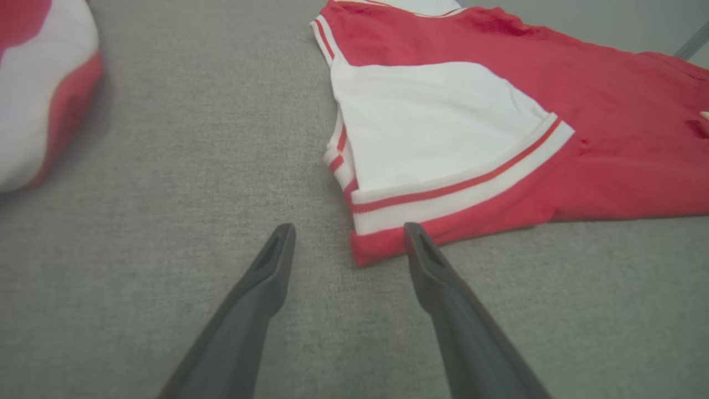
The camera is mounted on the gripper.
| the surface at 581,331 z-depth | 11.3cm. |
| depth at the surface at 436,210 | 11.5cm. |
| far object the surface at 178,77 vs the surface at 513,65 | The surface at 513,65. |
